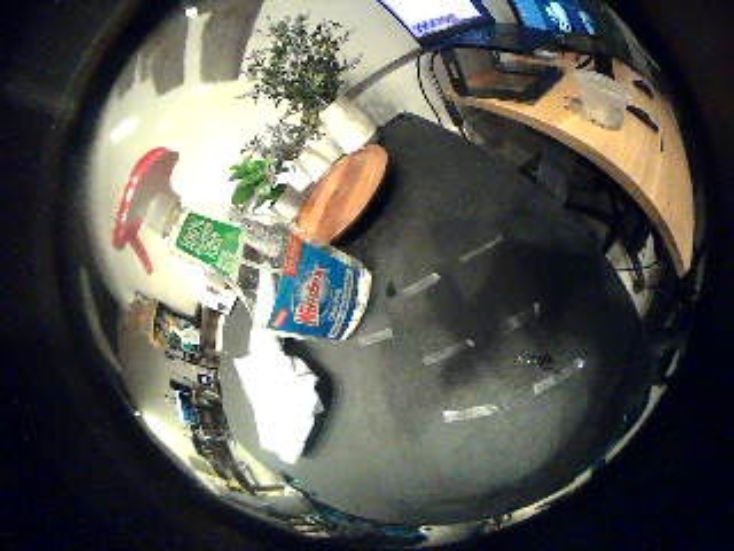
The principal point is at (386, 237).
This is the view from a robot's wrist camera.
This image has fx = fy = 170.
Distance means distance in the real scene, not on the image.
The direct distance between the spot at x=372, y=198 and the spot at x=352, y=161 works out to 175 millimeters.
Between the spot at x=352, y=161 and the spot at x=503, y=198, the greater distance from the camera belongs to the spot at x=352, y=161.
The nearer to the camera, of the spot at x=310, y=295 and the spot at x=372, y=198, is the spot at x=310, y=295.
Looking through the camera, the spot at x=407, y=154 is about 331 millimeters away.
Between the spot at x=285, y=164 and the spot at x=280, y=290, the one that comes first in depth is the spot at x=280, y=290.
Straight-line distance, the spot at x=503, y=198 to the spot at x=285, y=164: 477 millimeters.
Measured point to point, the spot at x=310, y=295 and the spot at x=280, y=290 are 28 millimeters apart.
